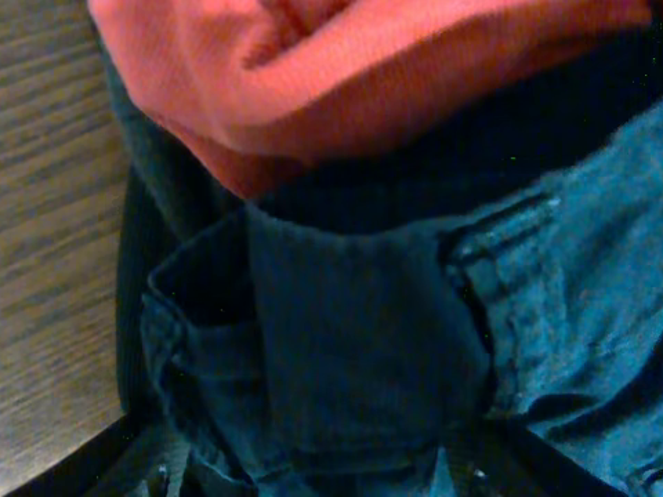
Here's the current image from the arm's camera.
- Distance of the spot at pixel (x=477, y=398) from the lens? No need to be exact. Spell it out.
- Eight centimetres
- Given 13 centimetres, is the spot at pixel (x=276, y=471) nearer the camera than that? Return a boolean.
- True
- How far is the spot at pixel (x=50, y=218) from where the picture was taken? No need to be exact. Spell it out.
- Eight centimetres
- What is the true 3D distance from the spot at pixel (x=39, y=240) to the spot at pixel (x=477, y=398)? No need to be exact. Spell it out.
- Nine centimetres
